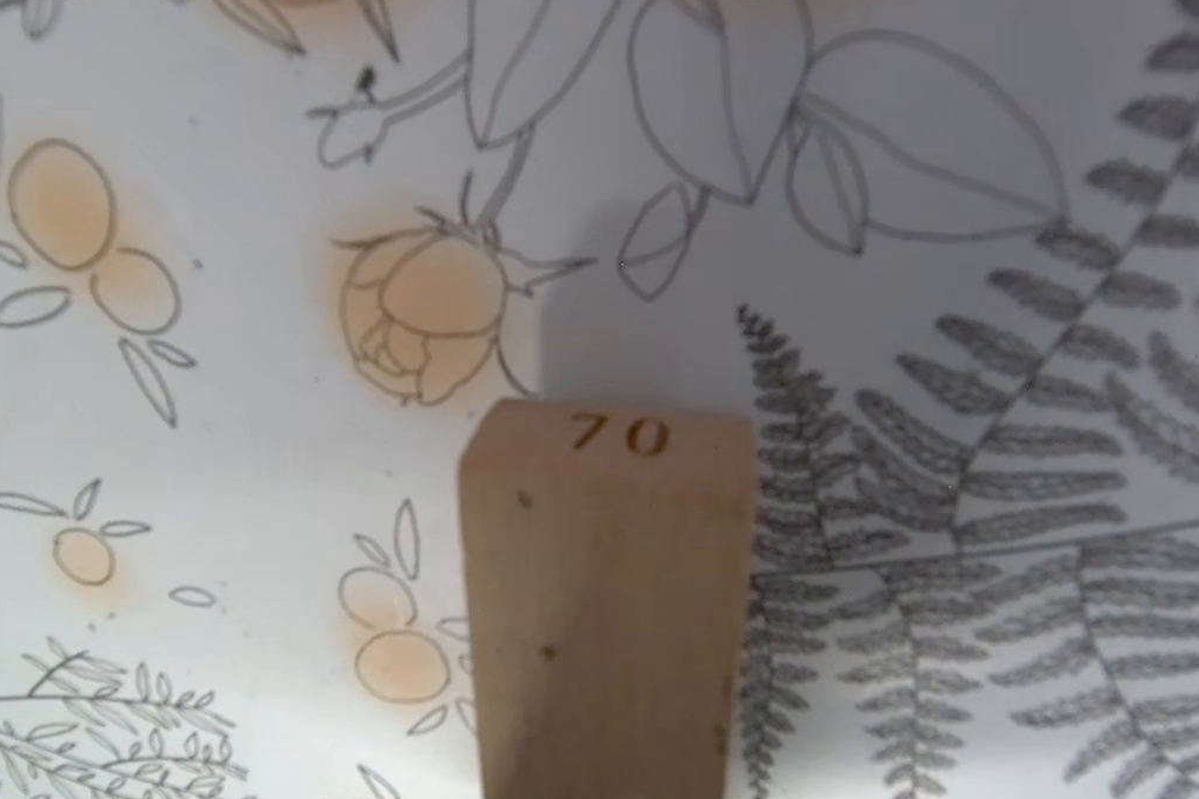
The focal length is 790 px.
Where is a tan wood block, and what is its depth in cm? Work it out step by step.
Position in the image: (647, 634)
Endpoints: (478, 725), (727, 741)
Apparent size = √((727 − 478)² + (741 − 725)²) = 250 px
Real size ≈ 2.5 cm
Distance from the camera = focal length × real size / apparent size = 790 × 2.5 / 250 = 7.9 cm
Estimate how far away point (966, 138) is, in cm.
7.0
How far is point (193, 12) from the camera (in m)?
0.074
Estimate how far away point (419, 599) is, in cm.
10.0
